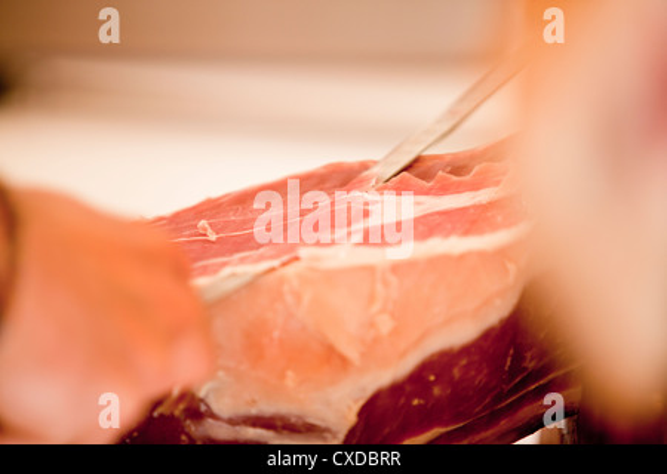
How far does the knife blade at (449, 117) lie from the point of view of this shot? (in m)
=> 0.571
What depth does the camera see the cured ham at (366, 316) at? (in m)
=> 0.543
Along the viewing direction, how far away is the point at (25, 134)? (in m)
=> 0.567
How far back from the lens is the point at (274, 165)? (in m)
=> 0.580
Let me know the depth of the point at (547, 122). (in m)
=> 0.567
